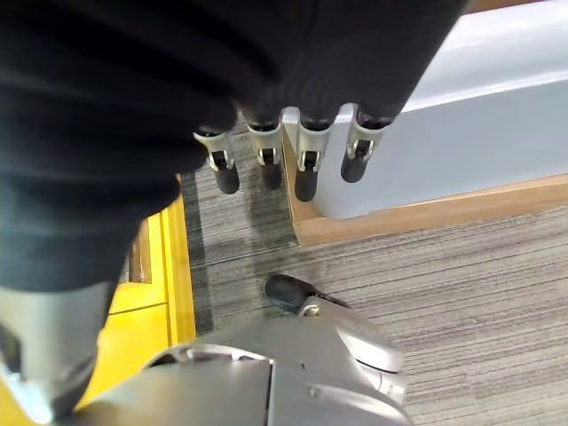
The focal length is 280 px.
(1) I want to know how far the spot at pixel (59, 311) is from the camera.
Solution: About 3.0 in from the camera.
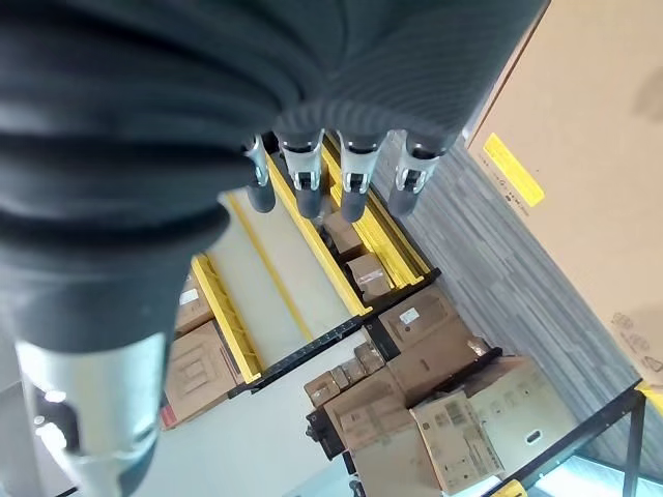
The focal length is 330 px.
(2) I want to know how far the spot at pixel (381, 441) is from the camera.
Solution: About 54.3 in from the camera.
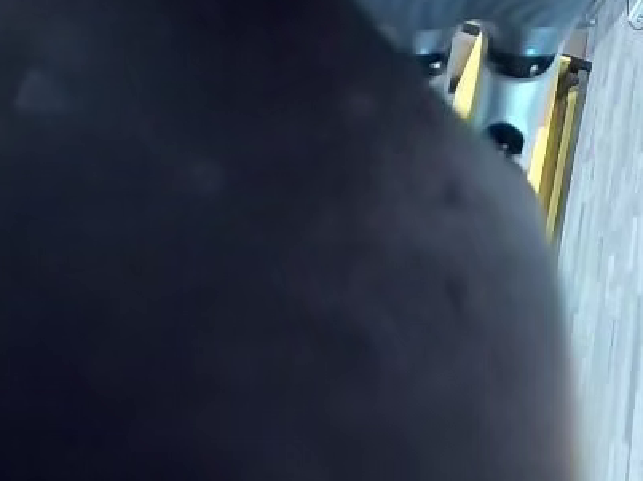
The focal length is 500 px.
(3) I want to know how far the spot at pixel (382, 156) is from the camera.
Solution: About 2.7 in from the camera.
